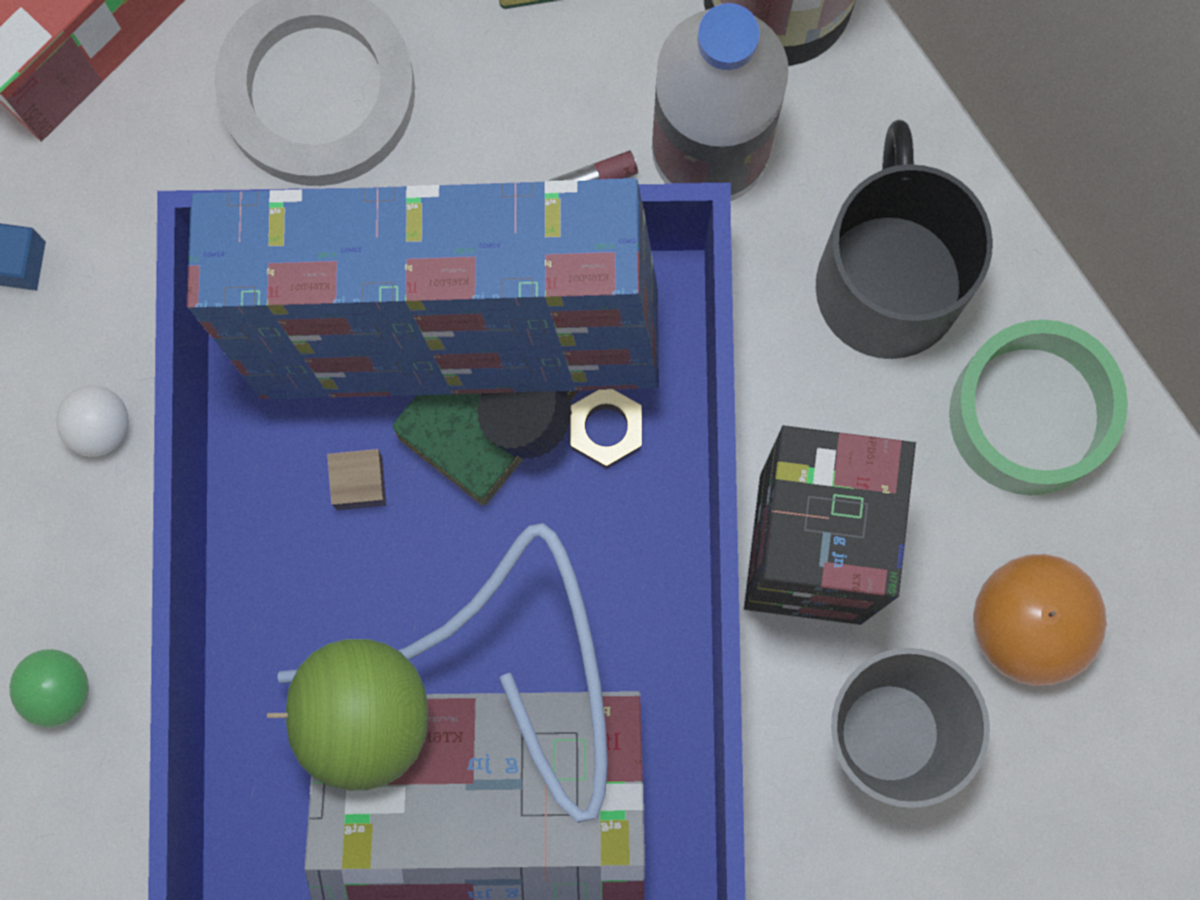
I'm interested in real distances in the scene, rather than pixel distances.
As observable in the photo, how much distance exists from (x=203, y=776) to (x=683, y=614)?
28.0 centimetres

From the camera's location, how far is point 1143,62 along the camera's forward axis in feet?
5.927

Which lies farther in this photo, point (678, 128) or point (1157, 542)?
point (1157, 542)

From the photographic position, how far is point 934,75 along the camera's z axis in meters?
1.436

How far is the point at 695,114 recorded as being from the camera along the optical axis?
1272mm

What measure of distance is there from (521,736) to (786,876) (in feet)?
0.559

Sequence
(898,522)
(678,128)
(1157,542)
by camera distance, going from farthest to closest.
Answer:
(1157,542) > (678,128) > (898,522)

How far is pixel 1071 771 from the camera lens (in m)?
1.378

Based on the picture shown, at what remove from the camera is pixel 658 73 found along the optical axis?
1283 mm

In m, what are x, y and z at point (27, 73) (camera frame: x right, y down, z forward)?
(-0.308, -0.203, 1.342)

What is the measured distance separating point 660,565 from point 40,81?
0.433 metres

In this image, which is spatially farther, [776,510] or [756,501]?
[756,501]

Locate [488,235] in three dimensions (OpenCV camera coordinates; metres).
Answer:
(-0.053, -0.102, 1.180)

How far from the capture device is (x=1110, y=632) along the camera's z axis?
138.9cm

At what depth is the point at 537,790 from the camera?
51.54 inches

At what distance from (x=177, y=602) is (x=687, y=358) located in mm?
320

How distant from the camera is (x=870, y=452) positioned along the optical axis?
47.98 inches
